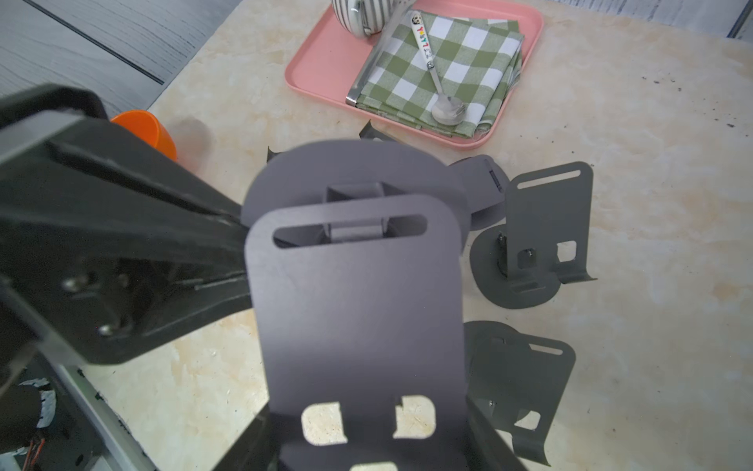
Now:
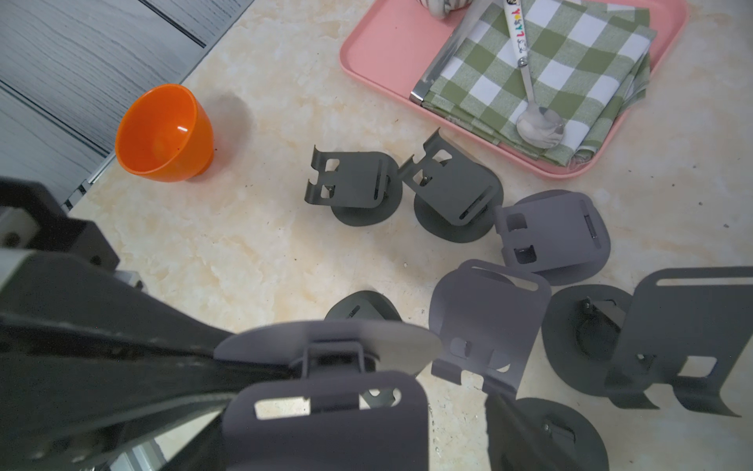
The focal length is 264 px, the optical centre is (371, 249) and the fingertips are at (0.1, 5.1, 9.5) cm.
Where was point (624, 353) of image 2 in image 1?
[514, 251]
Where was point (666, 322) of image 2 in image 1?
[533, 218]
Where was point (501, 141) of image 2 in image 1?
[422, 125]
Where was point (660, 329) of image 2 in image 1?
[531, 225]
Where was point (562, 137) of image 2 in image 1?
[465, 116]
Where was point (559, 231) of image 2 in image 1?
[471, 185]
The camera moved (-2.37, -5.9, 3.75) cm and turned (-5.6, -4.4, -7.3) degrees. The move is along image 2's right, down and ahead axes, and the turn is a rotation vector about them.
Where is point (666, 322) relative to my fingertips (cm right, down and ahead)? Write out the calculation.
In image 1: (533, 218)
Lens distortion: small
Without the rotation = (533, 218) rotated by (5.6, 4.4, 7.3) degrees = (569, 213)
Parallax in y = 213 - 322 = -109 px
Pixels from centre = 213 - 249 = -36 px
Depth = (focal length × move down - pixels from centre × move ahead) / parallax = (264 × (-5.9) - (-36) × 3.75) / (-109) = (-1557.6 - (-135)) / (-109) = -1422.6 / (-109) = 13.1 cm
Right of the camera ≈ 14.7 cm
Down from the camera ≈ 3.3 cm
Offset = (right, down, depth) - fingertips = (14.7, 3.3, 13.1) - (0.1, 5.1, 9.5) = (14.6, -1.8, 3.6) cm
Would the fingertips close on that exact spot? no
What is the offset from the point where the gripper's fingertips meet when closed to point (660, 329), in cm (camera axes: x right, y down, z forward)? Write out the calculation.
In image 1: (531, 225)
Lens distortion: small
Without the rotation = (531, 225) rotated by (5.6, 4.4, 7.3) degrees = (566, 220)
Parallax in y = 220 - 329 = -109 px
Pixels from centre = 220 - 249 = -29 px
Depth = (focal length × move down - pixels from centre × move ahead) / parallax = (264 × (-5.9) - (-29) × 3.75) / (-109) = (-1557.6 - (-108.75)) / (-109) = -1448.85 / (-109) = 13.3 cm
Right of the camera ≈ 14.6 cm
Down from the camera ≈ 3.7 cm
Offset = (right, down, depth) - fingertips = (14.6, 3.7, 13.3) - (0.1, 5.1, 9.5) = (14.5, -1.4, 3.8) cm
Would the fingertips close on that exact spot? no
